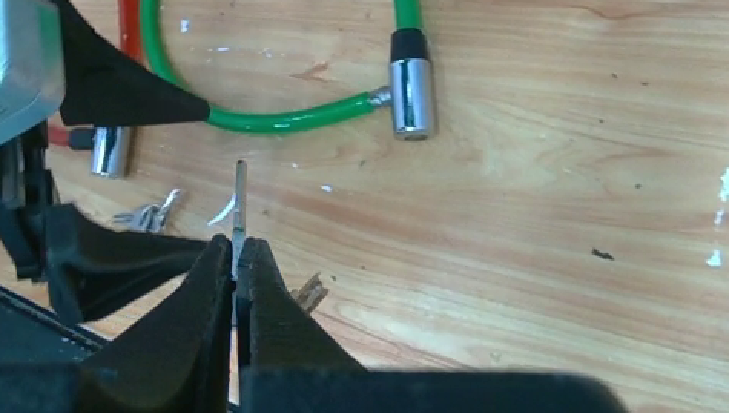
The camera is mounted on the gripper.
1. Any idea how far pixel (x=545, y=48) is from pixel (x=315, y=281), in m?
0.173 m
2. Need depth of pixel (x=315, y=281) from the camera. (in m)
0.377 m
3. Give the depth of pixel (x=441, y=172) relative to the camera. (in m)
0.353 m
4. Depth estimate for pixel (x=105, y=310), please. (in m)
0.294 m
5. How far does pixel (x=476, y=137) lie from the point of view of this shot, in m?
0.347 m
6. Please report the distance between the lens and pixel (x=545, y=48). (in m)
0.337 m
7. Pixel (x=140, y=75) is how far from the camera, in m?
0.308 m
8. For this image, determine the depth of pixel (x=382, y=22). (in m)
0.376 m
